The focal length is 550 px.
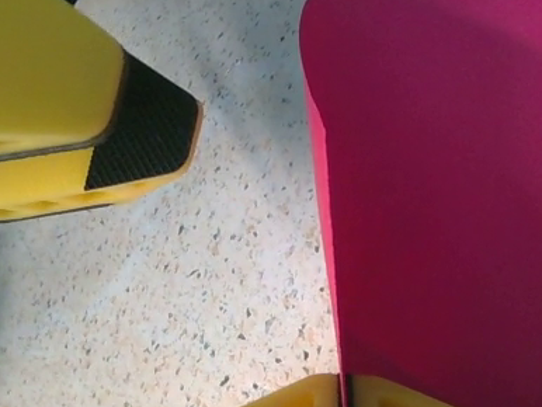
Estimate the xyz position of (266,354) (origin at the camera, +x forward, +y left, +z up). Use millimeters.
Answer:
(162, 1, -44)

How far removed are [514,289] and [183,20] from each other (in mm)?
254

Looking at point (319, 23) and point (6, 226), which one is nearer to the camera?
point (319, 23)

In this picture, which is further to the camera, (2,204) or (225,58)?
(225,58)

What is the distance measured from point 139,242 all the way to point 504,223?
0.581ft

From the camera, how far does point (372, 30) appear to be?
166 millimetres

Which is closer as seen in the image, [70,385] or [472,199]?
[472,199]

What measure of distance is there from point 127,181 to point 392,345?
0.066m

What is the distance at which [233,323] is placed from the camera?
7.06 inches

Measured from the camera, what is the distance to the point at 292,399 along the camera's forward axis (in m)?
0.080

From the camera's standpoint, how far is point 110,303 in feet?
0.830

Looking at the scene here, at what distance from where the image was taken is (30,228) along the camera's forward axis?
15.17 inches

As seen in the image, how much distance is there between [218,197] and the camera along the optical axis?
0.702ft

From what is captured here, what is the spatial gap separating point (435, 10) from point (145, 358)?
0.523ft

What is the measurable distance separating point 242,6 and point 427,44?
13.3 centimetres

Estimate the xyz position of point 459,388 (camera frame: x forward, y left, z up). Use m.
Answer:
(0.106, -0.038, -0.037)

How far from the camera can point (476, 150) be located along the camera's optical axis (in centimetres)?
12.1

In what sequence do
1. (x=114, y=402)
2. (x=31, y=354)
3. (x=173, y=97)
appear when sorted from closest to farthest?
(x=173, y=97) → (x=114, y=402) → (x=31, y=354)

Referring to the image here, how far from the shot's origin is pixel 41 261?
1.128 feet

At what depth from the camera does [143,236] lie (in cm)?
25.1

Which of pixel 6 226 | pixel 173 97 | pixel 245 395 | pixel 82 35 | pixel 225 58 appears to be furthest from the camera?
pixel 6 226

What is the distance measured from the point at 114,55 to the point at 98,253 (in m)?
0.215

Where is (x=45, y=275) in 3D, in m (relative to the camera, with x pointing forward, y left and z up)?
(0.329, 0.127, -0.041)
